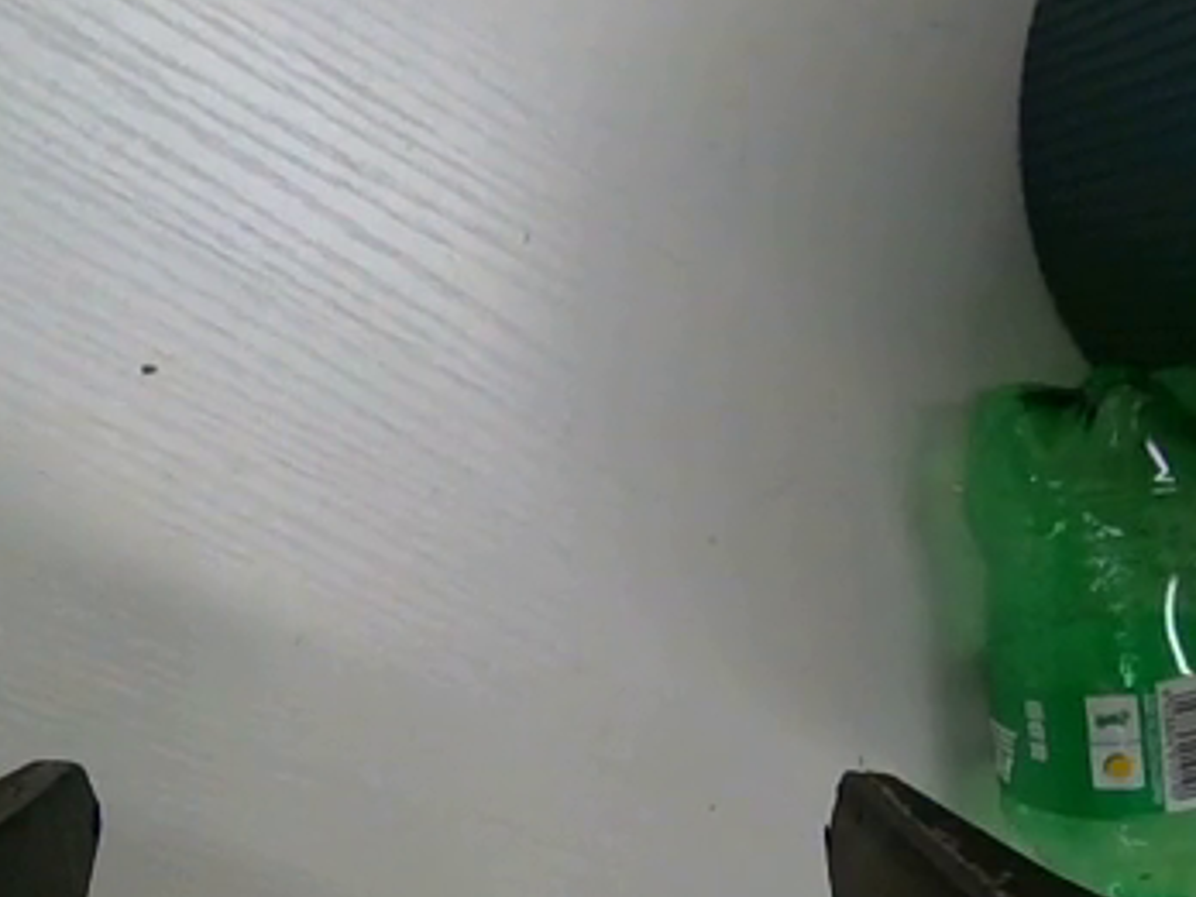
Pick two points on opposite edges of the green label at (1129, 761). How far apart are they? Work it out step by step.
Real size ≈ 3.0 cm
Opposite edges: (1127, 688), (1131, 815)
Size in pixels = sqrt((1131 - 1127)^2 + (815 - 688)^2) = 127 px
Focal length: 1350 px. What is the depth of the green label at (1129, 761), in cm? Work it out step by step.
Depth = focal length * real size / size in pixels = 1350 * 3.0 / 127 = 31.9 cm
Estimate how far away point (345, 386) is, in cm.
27.4
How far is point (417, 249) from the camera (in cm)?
27.6
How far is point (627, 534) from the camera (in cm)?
30.3
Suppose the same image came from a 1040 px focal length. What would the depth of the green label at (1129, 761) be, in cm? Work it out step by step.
Depth = focal length * real size / size in pixels = 1040 * 3.0 / 127 = 24.6 cm
